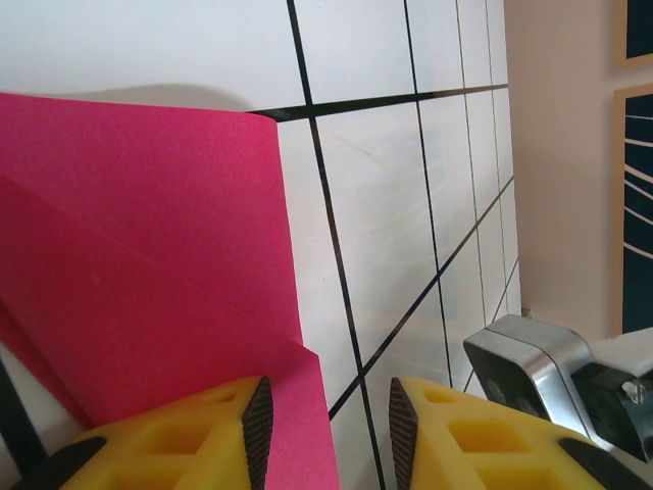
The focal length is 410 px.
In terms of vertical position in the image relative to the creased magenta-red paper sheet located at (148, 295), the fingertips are further down.
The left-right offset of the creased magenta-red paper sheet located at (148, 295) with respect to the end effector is 0.035 meters left.
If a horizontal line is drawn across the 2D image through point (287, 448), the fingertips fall above it.
